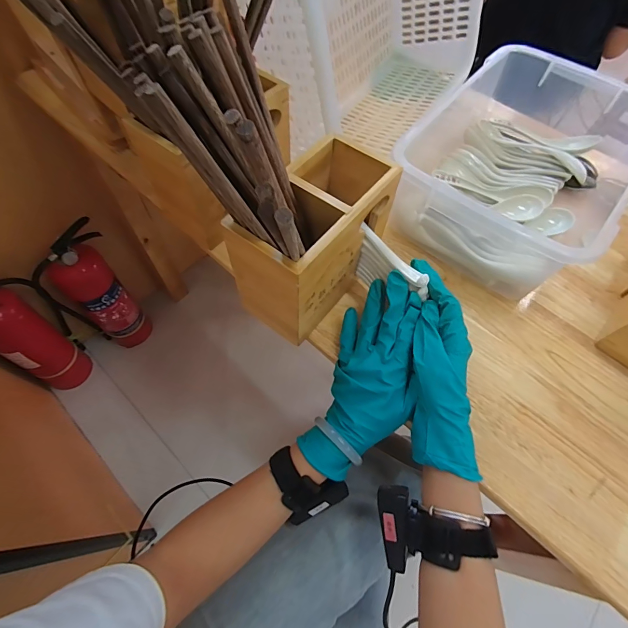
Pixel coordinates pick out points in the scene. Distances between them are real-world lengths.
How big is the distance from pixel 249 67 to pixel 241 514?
38.7cm

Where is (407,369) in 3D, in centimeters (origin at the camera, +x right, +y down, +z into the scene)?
(9.3, 5.5, 35.5)

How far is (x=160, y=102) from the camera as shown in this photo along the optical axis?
0.626ft

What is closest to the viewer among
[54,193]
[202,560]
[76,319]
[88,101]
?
[202,560]

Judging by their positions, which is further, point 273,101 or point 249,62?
point 273,101

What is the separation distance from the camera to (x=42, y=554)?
515 millimetres

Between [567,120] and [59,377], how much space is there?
1.292 m

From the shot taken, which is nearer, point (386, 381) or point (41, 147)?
point (386, 381)

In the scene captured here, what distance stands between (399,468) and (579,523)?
173mm

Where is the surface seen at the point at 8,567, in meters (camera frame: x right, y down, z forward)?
(-0.389, 0.324, 0.452)

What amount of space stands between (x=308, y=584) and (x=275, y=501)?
0.405 ft

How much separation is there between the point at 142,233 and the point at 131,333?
343 mm

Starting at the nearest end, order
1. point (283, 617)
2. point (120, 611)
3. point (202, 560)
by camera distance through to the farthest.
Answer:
point (120, 611) < point (202, 560) < point (283, 617)

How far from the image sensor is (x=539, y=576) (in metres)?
0.474

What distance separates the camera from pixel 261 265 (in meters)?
0.326

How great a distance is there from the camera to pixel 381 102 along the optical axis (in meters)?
0.644

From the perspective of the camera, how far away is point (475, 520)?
1.002ft

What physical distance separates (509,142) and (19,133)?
0.967 meters

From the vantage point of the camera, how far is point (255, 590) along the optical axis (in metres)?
0.386

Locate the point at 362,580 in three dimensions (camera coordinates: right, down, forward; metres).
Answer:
(0.056, 0.306, 0.407)

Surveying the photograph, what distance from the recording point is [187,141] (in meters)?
0.214

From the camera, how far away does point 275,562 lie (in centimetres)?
39.4

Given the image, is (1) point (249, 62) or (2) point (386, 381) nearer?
(1) point (249, 62)
